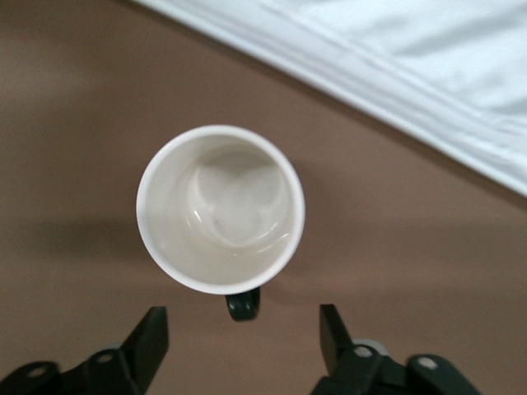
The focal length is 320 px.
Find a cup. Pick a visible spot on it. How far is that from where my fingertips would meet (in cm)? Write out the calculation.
Where the fingertips would meet: at (244, 314), depth: about 16.4 cm
Cup: at (220, 207), depth: about 25.0 cm
Ahead = object depth - fingertip depth = 25.0 - 16.4 = 8.6 cm
Right of the fingertips: about -2.5 cm
Down from the fingertips: about -5.3 cm
Distance = sqrt(ahead^2 + right^2 + down^2) = sqrt(8.6^2 + (-2.5)^2 + (-5.3)^2) = 10.4 cm
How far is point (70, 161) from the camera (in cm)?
26.6
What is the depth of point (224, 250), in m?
0.240
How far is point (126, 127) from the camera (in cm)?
26.0
